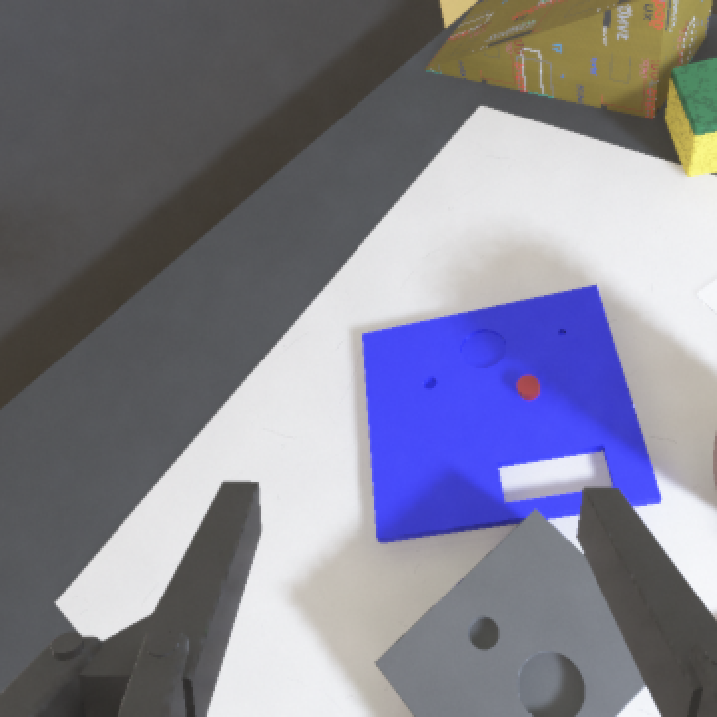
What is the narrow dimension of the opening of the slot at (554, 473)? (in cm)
About 2 centimeters
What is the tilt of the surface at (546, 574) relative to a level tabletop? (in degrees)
About 0°
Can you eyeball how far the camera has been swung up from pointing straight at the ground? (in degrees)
About 34°
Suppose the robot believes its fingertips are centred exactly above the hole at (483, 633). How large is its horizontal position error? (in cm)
About 1 centimeter
